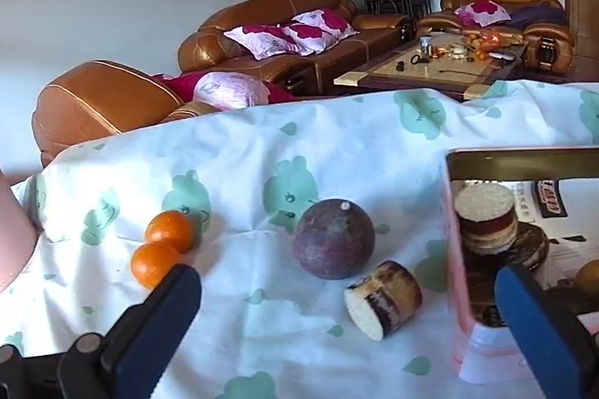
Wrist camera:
In terms of width, is the purple round fruit @ [333, 239] larger than 80 mm? Format: JSON

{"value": false}

Vertically in the image, from the short cut chunk @ [384, 300] to the purple round fruit @ [333, 239]: up or down? Format: JSON

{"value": "up"}

